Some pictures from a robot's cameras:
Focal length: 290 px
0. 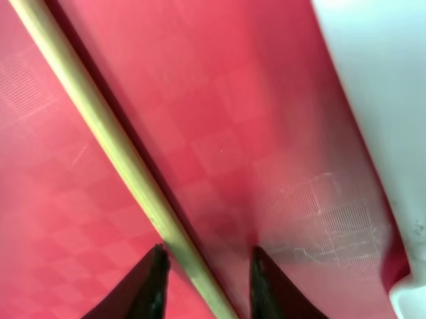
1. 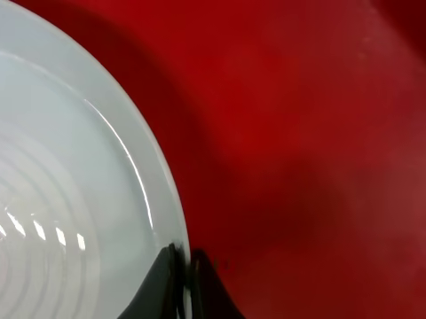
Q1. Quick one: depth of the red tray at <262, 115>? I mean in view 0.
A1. around 7.3 centimetres

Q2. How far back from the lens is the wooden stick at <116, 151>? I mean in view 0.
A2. around 7.6 centimetres

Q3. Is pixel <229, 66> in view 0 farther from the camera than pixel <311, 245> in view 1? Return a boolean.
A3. false

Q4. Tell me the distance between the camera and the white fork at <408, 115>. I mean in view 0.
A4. around 6.4 centimetres

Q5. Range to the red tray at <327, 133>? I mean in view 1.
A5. around 10.7 centimetres

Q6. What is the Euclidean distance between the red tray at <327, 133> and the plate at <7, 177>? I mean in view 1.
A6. around 12.0 centimetres

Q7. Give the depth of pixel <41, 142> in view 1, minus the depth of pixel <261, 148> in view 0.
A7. 2.3 centimetres

